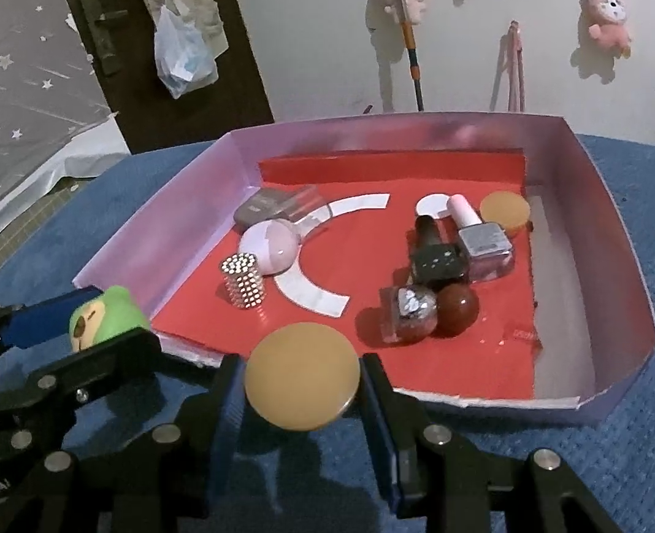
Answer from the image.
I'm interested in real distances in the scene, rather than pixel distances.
[INFO] direct distance the spot at pixel (503, 278)–the spot at pixel (65, 163): 88.3 cm
[INFO] the spot at pixel (503, 278) vs the spot at pixel (158, 99) closest: the spot at pixel (503, 278)
[INFO] the spot at pixel (5, 453) or the spot at pixel (479, 88) farther away: the spot at pixel (479, 88)
[INFO] farther from camera (the spot at pixel (313, 110) vs the spot at pixel (416, 471)): the spot at pixel (313, 110)
[INFO] distance the spot at pixel (313, 110) to the spot at pixel (158, 99): 74.3 cm
[INFO] 3D dist the spot at pixel (479, 88) to the spot at pixel (5, 453): 151.9 cm
[INFO] camera depth of the spot at pixel (65, 163): 68.6 cm
